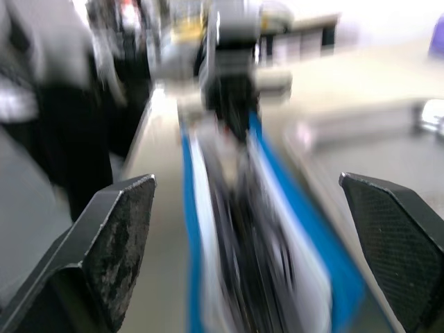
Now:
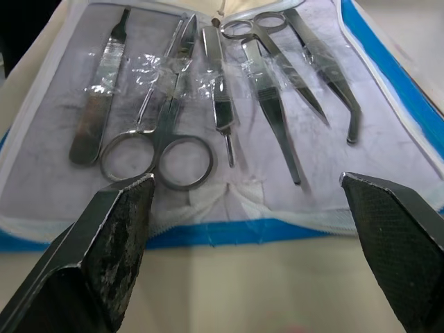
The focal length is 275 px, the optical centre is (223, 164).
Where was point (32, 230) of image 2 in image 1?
out of view
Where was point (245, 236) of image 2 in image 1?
out of view
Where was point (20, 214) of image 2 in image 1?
out of view
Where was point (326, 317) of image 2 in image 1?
out of view
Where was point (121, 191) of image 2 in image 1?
on the gripper
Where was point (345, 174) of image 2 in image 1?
on the gripper
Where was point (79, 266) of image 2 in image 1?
on the gripper
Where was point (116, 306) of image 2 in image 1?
on the gripper
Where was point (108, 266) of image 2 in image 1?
on the gripper
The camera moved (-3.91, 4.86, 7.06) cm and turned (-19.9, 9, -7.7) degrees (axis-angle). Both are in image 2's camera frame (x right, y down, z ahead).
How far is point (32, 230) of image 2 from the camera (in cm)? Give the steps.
Match in image 1: out of view, so can't triangulate
Depth ≈ 9.4 cm
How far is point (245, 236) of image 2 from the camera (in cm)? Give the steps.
Match in image 1: out of view, so can't triangulate
Depth ≈ 10.1 cm
